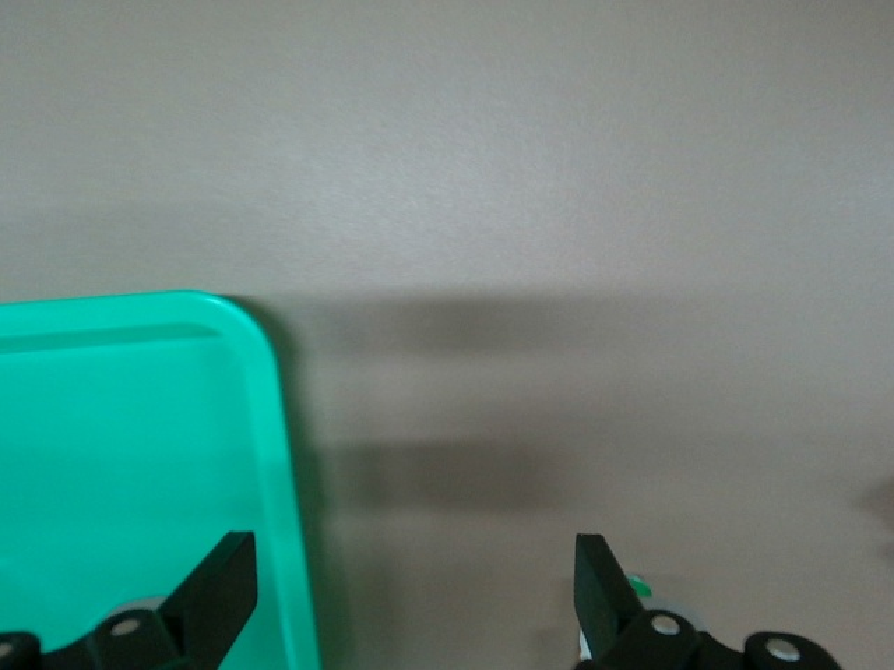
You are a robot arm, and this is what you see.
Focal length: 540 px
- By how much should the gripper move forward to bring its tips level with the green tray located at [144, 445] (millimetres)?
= 111
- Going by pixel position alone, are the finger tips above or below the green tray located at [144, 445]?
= below
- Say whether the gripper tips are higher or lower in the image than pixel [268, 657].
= higher
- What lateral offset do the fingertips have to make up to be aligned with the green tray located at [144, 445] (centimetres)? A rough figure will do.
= left by 15
